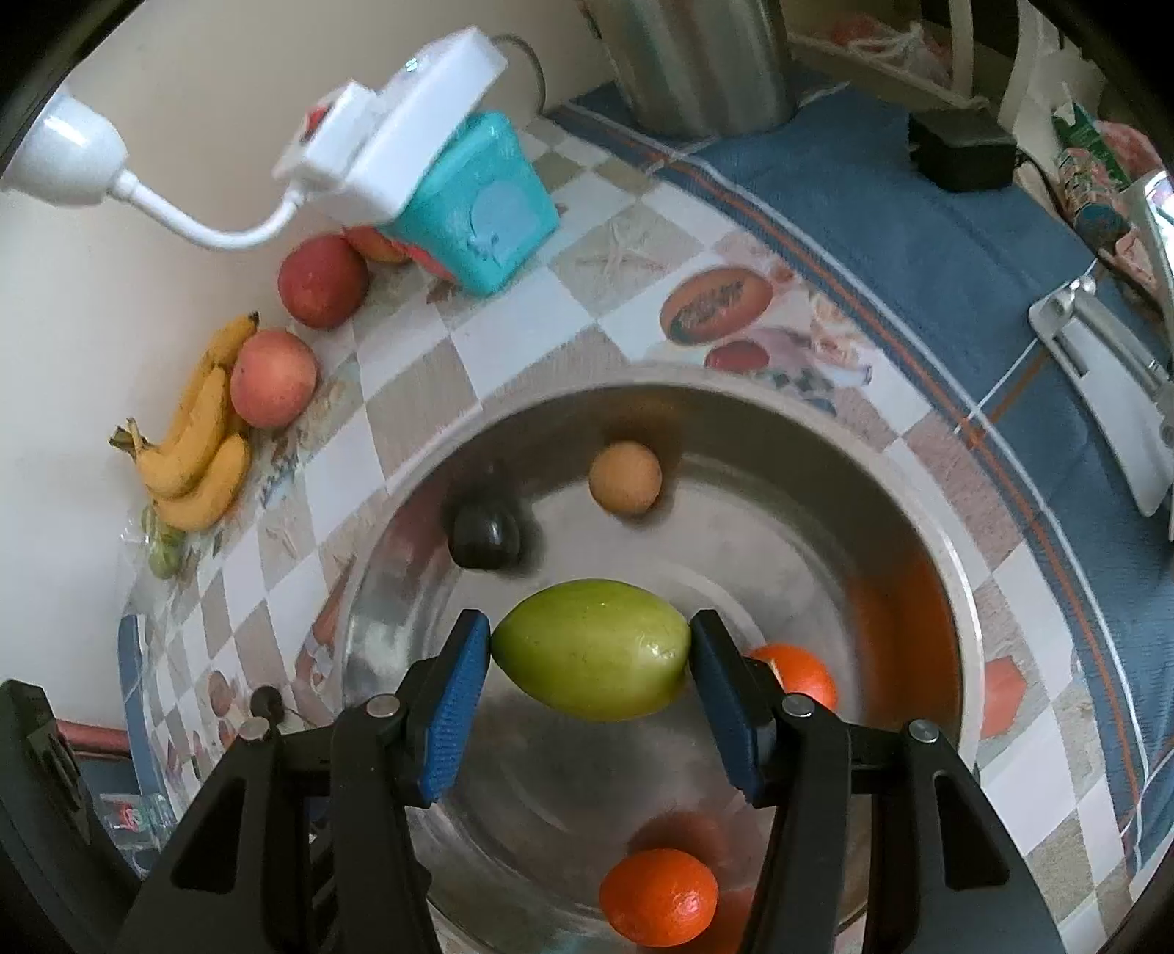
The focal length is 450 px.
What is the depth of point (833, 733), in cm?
6.3
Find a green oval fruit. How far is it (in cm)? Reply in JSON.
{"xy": [591, 648], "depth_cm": 10.4}
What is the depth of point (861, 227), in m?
0.157
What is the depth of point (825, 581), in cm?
13.2
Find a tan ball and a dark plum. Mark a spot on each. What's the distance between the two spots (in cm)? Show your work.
Tan ball: pixel (624, 479), depth ≈ 15.0 cm
Dark plum: pixel (486, 538), depth ≈ 16.5 cm
Difference in the image plane ≈ 5.4 cm
Depth difference = 16.5 − 15.0 = 1.5 cm
Distance = √(difference in the image plane² + depth difference²) = √(5.4² + 1.5²) = 5.6 cm
